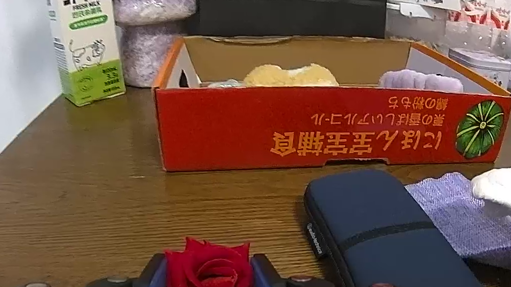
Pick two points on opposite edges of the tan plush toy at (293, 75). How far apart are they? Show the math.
True size: about 8.9 cm
Endpoints: (246, 75), (333, 75)
Size in pixels = 333 - 246 = 87 px
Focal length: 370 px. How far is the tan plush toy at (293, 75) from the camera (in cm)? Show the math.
Depth = focal length * true size / size in pixels = 370 * 8.9 / 87 = 37.9 cm
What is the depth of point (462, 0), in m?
0.395
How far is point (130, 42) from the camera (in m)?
0.496
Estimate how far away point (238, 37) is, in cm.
47.1
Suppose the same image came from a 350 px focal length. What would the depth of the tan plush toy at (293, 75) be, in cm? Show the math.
Depth = focal length * true size / size in pixels = 350 * 8.9 / 87 = 35.8 cm
